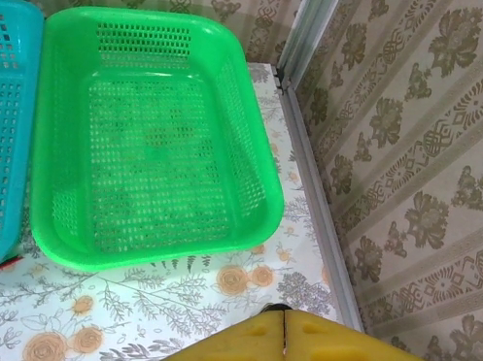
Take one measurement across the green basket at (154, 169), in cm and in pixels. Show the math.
Real span ~ 26.3 cm
Opposite edges: (34, 138), (266, 138)
Span in the image = 266 - 34 = 232 px
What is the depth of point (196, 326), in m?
0.45
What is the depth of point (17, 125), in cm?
39.5
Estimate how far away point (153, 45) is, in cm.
58.1
